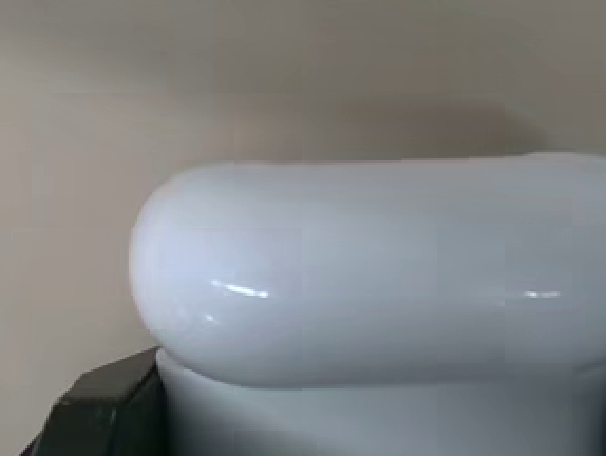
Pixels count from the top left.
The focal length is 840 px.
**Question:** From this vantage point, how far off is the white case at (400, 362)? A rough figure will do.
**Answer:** 8 centimetres

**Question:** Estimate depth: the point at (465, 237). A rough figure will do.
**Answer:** 8 centimetres

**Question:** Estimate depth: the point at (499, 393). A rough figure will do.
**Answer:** 8 centimetres

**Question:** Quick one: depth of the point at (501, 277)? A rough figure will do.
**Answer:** 8 centimetres

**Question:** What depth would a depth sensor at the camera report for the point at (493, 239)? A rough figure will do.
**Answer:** 8 centimetres

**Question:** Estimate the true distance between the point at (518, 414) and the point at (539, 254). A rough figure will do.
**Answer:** 2 centimetres

